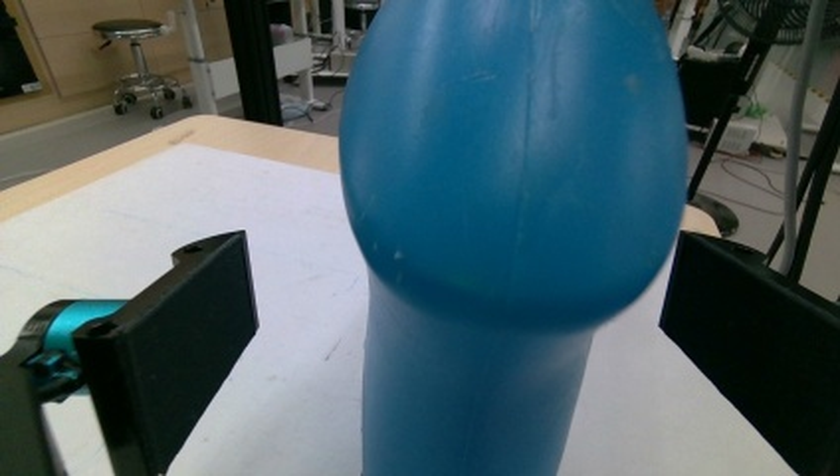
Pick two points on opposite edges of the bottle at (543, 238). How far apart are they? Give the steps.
Physical span ≈ 3.9 cm
Opposite edges: (357, 238), (674, 238)
Apparent span = 674 - 357 = 317 px
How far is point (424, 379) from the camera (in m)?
0.064
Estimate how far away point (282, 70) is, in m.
2.268
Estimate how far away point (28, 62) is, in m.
2.020
